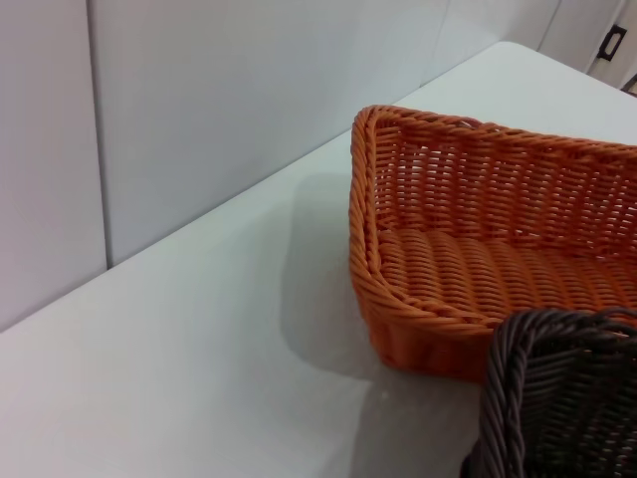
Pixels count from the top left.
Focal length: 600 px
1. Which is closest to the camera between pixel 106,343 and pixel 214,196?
pixel 106,343
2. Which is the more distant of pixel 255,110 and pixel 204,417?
pixel 255,110
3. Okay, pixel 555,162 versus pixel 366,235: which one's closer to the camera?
pixel 366,235
